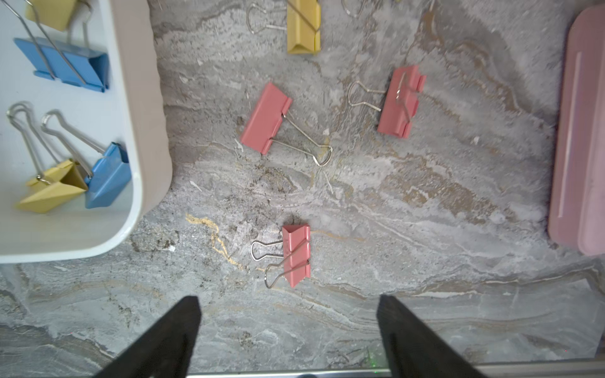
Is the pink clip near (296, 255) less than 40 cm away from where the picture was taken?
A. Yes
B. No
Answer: A
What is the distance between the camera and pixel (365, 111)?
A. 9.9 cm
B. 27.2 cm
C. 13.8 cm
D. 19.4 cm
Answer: D
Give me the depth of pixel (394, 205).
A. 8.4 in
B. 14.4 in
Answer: A
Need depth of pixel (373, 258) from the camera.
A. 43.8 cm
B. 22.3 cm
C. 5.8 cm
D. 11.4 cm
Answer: B
